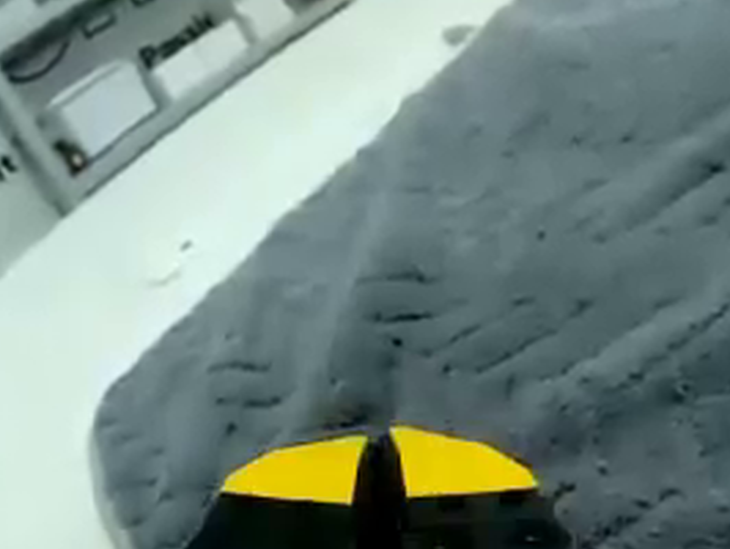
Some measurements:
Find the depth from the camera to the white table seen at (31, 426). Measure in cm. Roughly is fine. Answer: 27 centimeters
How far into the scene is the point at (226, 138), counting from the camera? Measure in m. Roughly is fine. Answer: 0.61 meters
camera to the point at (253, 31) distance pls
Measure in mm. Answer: 2426 millimeters
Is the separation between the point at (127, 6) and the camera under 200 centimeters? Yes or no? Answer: no
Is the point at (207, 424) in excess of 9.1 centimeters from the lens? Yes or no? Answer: yes
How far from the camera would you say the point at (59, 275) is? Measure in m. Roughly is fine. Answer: 0.52 meters
